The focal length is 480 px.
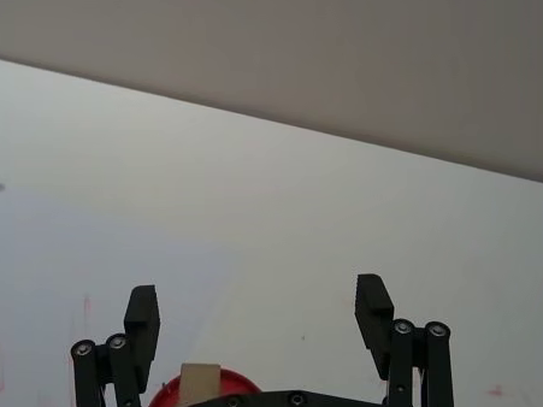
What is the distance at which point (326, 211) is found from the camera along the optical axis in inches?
14.55

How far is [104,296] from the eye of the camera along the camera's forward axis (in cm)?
29.3

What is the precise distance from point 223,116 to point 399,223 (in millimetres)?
207

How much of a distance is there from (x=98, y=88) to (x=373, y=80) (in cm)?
29.2

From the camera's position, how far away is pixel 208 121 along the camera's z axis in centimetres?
46.0

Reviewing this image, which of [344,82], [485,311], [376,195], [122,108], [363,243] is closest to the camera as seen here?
[485,311]

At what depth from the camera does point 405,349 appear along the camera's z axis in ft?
0.494

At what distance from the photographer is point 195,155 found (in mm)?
413

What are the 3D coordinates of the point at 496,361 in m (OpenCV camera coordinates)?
(0.129, 0.091, 0.283)

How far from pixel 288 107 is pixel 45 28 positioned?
0.284 metres

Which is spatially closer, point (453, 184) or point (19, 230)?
point (19, 230)

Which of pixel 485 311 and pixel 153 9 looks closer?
pixel 485 311

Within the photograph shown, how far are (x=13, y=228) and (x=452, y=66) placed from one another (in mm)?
360

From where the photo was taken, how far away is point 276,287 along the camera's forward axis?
12.22 inches

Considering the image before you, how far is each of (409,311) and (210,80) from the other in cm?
29.3

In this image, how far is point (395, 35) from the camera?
381 millimetres

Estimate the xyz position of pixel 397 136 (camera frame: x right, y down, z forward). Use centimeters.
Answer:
(11.7, -6.3, 44.4)

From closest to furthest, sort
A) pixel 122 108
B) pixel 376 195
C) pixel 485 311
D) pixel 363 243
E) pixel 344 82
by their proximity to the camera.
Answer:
pixel 485 311
pixel 363 243
pixel 376 195
pixel 344 82
pixel 122 108

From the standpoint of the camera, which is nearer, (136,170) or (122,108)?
(136,170)

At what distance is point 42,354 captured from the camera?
0.854ft

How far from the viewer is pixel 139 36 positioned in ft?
1.513

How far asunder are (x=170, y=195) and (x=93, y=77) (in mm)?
231

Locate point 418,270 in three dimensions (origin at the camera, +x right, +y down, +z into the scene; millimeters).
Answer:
(100, 45, 331)
